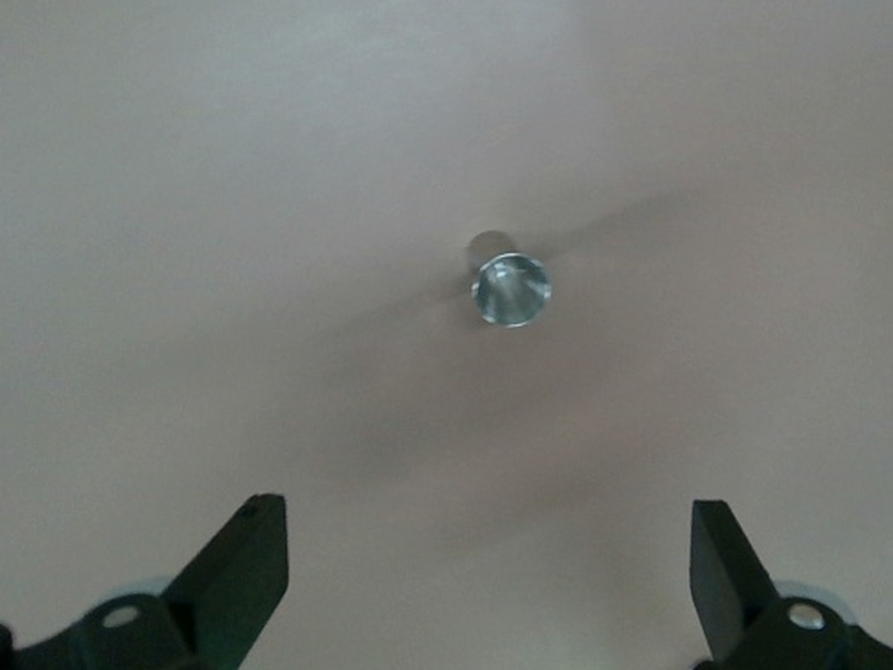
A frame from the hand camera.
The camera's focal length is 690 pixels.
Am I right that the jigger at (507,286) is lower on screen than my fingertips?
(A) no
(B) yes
A
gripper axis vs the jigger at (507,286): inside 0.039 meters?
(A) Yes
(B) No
A
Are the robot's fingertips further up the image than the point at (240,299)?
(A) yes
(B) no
B
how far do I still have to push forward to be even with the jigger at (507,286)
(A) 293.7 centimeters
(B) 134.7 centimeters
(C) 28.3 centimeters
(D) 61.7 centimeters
C
